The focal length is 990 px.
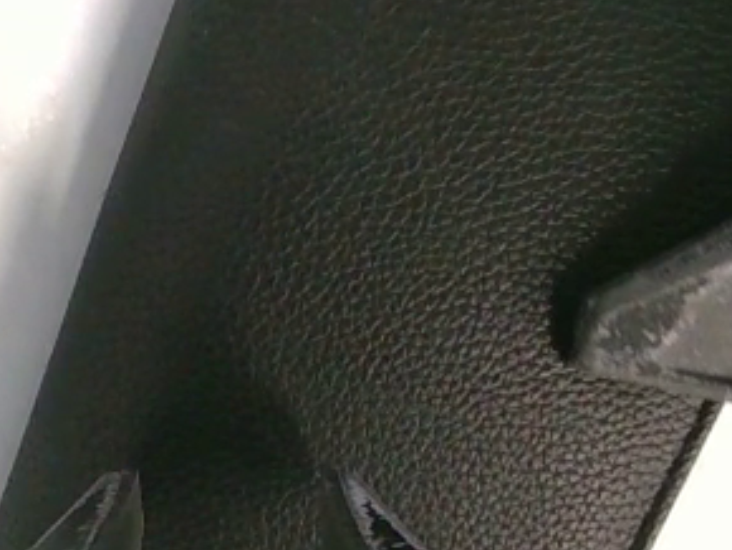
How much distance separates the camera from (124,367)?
15.6 centimetres

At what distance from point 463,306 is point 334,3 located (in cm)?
5.4

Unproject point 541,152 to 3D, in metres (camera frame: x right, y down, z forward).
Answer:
(0.028, -0.019, 0.166)

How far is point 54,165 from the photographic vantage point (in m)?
0.16

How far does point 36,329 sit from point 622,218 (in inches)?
3.99

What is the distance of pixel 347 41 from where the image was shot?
0.15m

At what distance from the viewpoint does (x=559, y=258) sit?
172 mm

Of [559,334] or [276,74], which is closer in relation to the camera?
[276,74]

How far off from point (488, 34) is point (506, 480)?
0.252ft

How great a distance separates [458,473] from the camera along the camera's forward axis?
17.7 centimetres

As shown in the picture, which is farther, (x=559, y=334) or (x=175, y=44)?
(x=559, y=334)

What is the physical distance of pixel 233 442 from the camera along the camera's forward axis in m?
0.16

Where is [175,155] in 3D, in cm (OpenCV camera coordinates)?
(-2.9, -1.8, 15.1)

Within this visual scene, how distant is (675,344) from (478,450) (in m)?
0.04

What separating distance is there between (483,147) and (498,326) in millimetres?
31

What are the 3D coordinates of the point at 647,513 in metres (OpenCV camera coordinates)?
(0.052, 0.045, 0.189)

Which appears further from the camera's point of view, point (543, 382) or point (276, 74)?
point (543, 382)

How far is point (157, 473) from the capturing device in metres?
0.16

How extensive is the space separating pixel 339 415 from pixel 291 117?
5.1 centimetres

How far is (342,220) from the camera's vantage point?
160 mm

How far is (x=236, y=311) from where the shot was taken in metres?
0.16
